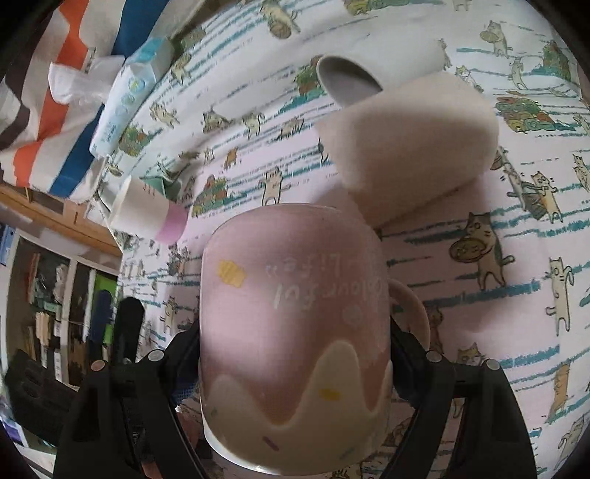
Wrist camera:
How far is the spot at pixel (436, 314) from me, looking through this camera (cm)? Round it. 11
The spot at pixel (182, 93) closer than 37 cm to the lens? Yep.
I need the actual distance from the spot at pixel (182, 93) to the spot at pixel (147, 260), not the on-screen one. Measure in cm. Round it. 30
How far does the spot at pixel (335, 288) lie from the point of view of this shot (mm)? 66
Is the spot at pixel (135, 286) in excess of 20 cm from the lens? Yep.
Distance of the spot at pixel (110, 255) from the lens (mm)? 1091
